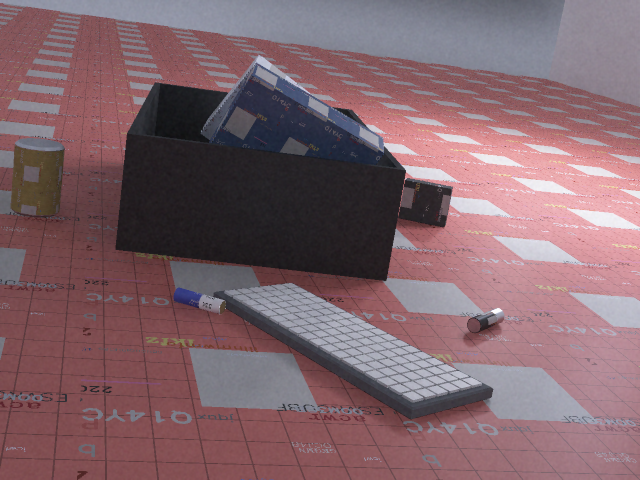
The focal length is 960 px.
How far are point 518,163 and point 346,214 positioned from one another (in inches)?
56.57

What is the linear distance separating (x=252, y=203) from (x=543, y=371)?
0.475 meters

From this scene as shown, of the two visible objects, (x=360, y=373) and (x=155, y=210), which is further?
(x=155, y=210)

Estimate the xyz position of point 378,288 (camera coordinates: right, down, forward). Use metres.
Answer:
(0.085, 0.070, 1.392)

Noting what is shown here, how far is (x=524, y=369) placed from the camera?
1.167 metres

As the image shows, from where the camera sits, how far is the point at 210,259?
1.397 m

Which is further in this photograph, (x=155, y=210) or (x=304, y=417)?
(x=155, y=210)

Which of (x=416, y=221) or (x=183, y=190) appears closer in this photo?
(x=183, y=190)

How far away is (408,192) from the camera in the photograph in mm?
1824

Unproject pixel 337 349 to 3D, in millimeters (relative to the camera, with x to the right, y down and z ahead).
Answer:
(20, 124, 1091)

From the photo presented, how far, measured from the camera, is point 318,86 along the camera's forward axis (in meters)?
3.864

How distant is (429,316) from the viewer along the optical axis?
130.6 cm

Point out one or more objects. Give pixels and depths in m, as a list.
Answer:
- battery [485,320]: 1.270 m
- keyboard [356,350]: 1.097 m

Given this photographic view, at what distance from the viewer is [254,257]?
140.3cm

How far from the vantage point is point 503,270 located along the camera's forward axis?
5.222 ft

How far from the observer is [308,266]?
1415 mm

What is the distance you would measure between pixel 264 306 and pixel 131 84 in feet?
6.706

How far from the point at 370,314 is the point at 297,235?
0.191m
